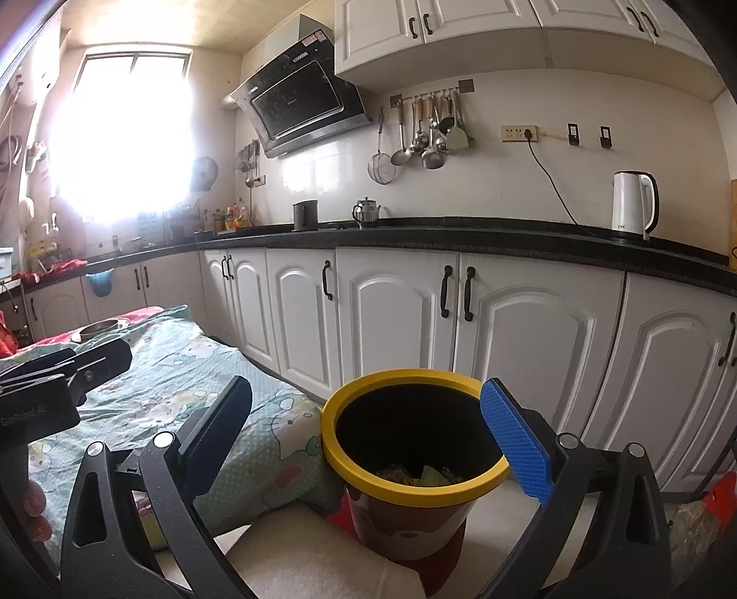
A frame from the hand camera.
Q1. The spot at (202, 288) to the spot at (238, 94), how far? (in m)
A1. 1.352

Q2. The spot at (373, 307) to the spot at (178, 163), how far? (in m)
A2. 2.165

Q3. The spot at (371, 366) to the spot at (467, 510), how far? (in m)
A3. 0.620

